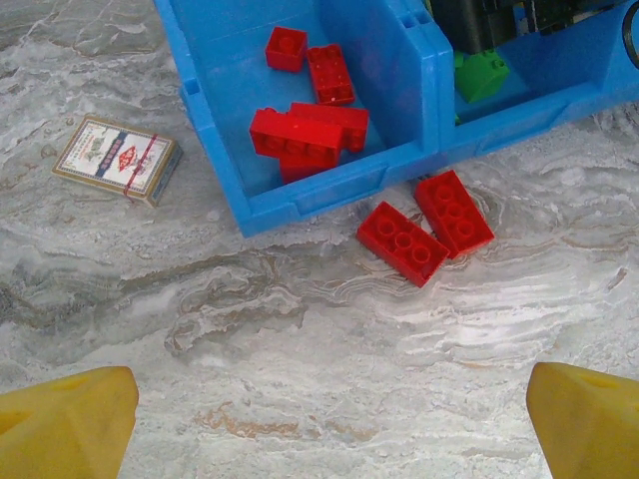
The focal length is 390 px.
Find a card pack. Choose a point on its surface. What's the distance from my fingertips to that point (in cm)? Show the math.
Where the fingertips would meet: pixel (329, 387), depth ≈ 9.3 cm
Card pack: pixel (117, 158), depth ≈ 32.2 cm
Ahead = object depth − fingertip depth = 32.2 − 9.3 = 22.9 cm
Right of the fingertips ≈ -17.3 cm
Down from the fingertips ≈ -10.3 cm
Distance = √(ahead² + right² + down²) = √(22.9² + (-17.3)² + (-10.3)²) = 30.5 cm
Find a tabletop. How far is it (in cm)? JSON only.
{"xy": [300, 339], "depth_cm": 28.8}
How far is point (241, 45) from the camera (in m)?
0.379
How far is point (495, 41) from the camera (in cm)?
24.3
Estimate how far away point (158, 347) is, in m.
0.286
